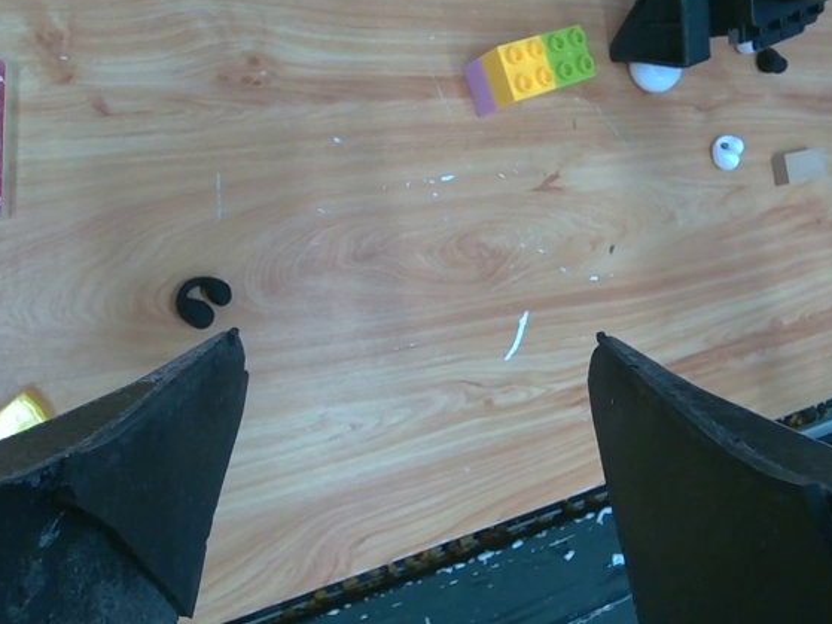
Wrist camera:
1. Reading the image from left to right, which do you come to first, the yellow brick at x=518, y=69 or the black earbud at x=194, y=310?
The black earbud
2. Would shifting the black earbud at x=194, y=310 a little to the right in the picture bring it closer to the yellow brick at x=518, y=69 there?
Yes
